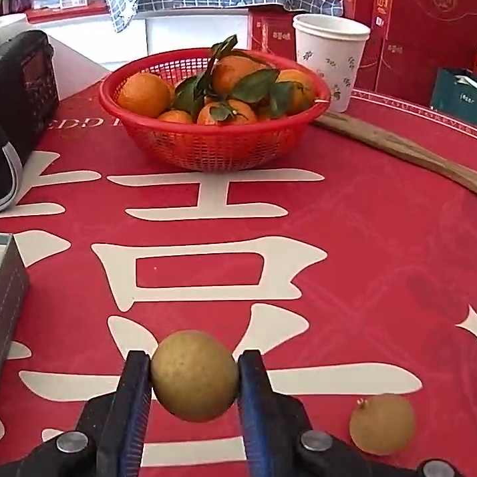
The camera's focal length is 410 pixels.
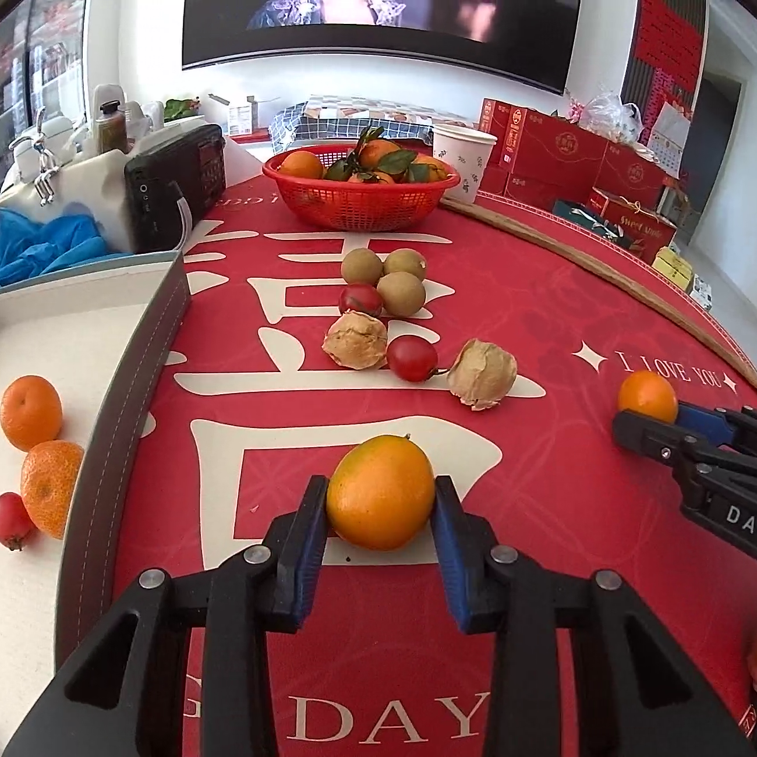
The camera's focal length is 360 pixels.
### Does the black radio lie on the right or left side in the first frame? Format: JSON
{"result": "left"}

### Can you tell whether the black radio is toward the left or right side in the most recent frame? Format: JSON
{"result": "left"}

